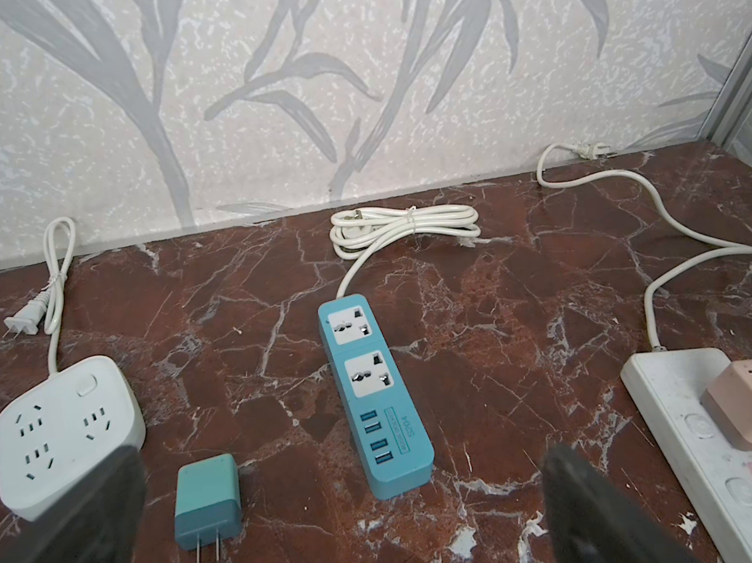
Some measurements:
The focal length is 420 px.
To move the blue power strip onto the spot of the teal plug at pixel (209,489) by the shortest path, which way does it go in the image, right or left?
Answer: left
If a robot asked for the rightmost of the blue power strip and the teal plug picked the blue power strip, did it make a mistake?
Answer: no
